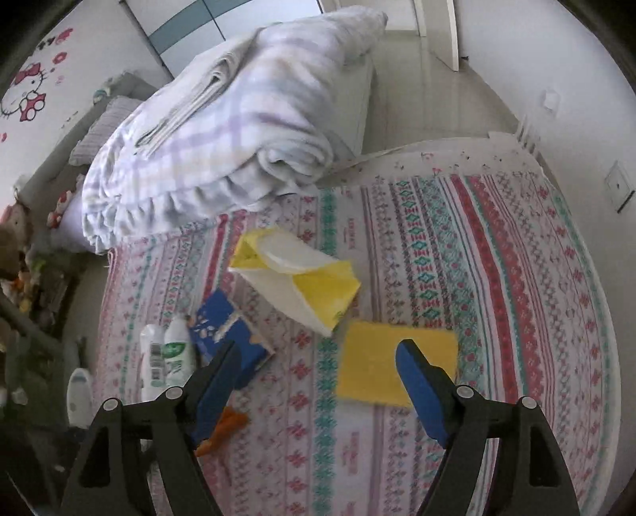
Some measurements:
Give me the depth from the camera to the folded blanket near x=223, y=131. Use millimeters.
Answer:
195 mm
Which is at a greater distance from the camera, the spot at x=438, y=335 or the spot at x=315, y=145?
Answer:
The spot at x=315, y=145
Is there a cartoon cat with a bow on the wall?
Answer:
Yes, at the upper left
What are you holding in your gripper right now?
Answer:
Nothing, the gripper's jaws are open and empty.
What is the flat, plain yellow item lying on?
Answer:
The patterned bedspread or mat
